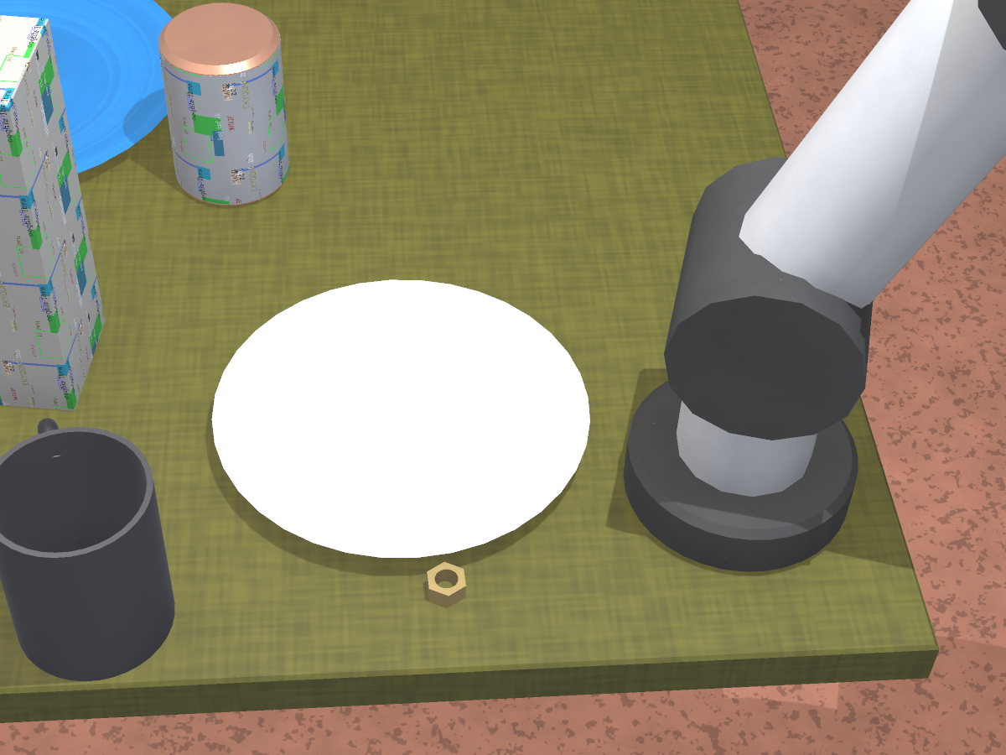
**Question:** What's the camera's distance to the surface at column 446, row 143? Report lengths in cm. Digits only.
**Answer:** 114.1

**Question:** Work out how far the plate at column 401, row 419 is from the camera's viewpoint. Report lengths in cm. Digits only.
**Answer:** 96.0

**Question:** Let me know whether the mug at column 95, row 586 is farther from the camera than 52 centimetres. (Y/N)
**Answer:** Y

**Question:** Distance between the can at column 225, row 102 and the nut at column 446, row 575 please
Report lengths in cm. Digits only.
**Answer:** 33.5

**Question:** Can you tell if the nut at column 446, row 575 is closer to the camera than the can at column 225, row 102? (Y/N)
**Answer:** Y

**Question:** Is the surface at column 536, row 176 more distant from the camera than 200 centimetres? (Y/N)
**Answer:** N

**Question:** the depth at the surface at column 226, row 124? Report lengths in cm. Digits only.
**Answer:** 103.7

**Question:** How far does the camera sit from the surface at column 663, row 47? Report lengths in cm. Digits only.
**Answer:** 122.8

